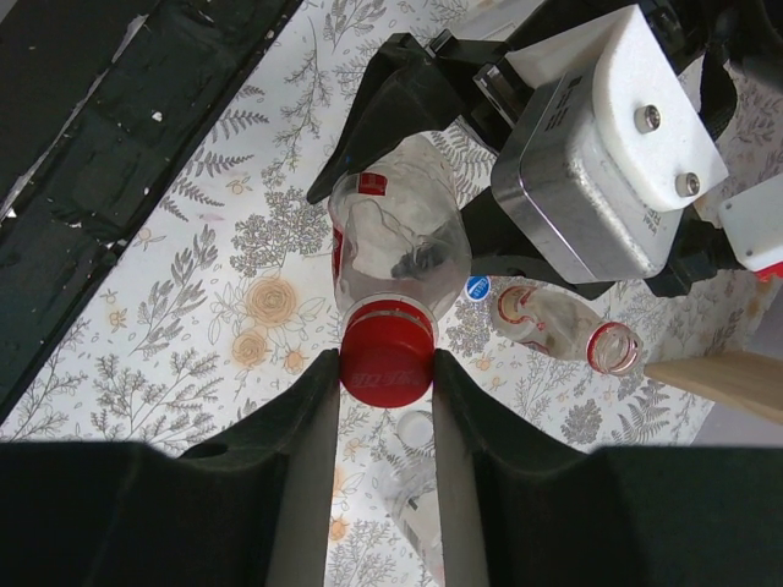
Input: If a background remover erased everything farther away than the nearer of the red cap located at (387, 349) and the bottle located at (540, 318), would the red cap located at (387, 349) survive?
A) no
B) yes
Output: B)
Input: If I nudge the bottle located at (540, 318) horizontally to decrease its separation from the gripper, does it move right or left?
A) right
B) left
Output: B)
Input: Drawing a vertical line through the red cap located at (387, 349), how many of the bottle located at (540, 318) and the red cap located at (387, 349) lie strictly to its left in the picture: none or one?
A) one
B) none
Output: B)
